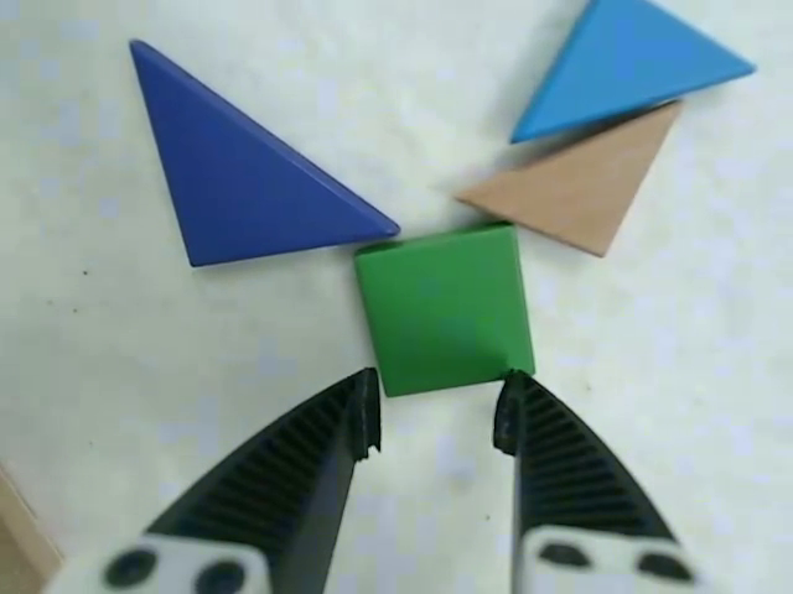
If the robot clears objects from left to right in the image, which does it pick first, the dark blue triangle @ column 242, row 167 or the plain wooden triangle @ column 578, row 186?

the dark blue triangle

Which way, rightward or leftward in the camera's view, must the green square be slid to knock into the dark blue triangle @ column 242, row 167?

leftward

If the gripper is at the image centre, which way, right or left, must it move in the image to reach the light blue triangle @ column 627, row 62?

right

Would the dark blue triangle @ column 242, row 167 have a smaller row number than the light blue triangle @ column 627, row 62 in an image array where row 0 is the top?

no

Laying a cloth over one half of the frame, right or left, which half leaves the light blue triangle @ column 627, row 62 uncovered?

left

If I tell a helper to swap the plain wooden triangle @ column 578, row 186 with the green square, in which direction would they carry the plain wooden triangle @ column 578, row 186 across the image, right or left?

left

